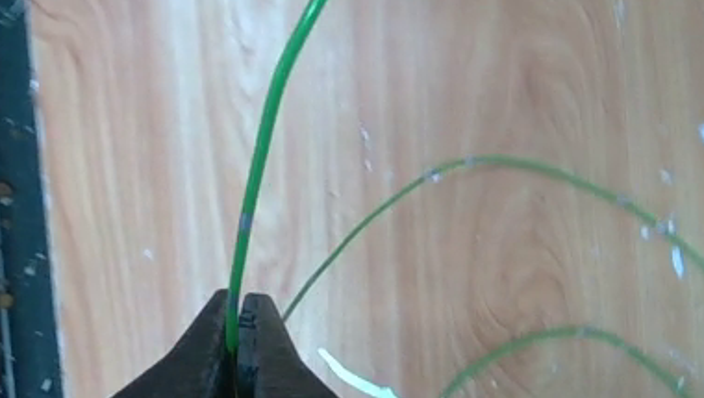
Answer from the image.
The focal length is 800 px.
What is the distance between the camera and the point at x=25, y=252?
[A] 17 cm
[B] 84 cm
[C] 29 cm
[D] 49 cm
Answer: [C]
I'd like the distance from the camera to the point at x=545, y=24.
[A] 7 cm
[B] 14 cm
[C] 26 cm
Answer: [C]
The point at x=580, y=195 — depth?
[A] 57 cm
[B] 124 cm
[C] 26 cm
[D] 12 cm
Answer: [C]
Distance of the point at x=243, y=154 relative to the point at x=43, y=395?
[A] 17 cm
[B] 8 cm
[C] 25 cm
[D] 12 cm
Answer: [D]
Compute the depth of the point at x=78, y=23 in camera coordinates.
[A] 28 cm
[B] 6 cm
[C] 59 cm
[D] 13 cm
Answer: [A]
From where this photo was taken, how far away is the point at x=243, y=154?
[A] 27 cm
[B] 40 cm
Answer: [A]
